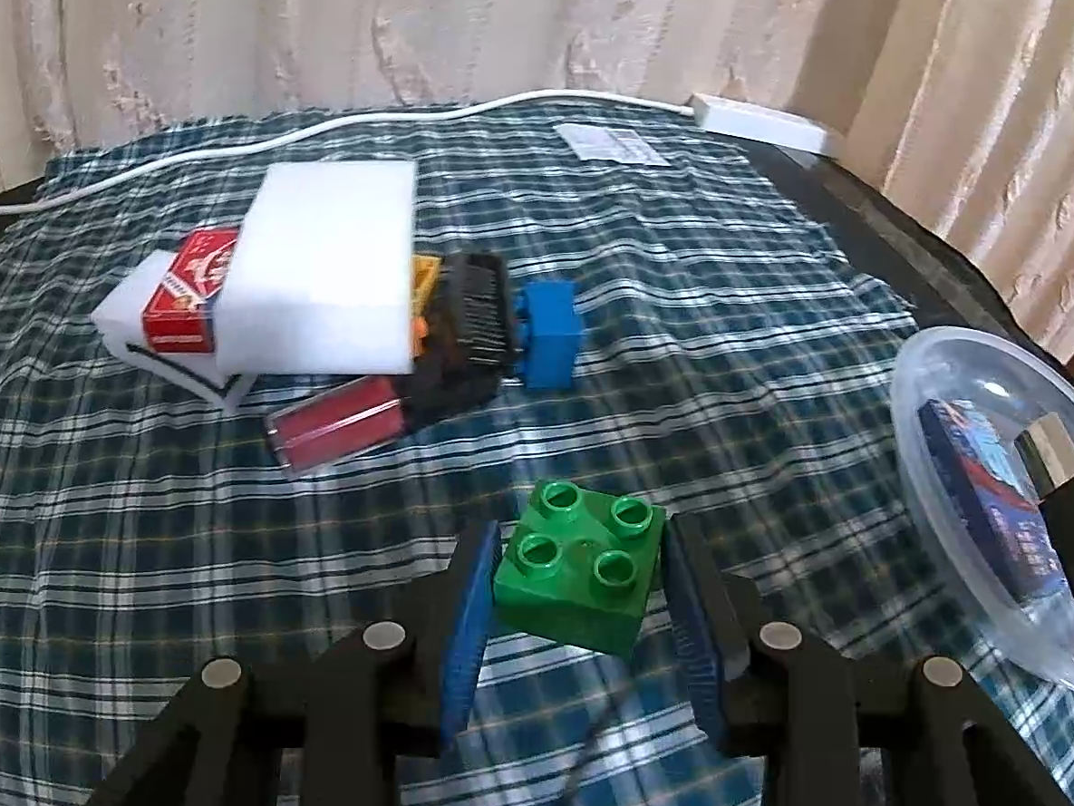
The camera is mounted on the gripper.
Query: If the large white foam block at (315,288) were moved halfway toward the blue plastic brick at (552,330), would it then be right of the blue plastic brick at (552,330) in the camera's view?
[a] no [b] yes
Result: [a]
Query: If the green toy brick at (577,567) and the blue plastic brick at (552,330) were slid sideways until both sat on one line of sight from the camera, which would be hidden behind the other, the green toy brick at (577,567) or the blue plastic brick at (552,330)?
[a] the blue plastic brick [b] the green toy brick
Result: [a]
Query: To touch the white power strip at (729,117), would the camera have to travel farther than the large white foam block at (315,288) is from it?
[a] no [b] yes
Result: [b]
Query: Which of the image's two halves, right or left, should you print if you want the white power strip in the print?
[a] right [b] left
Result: [a]
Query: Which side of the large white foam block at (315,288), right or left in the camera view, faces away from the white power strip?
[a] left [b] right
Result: [a]
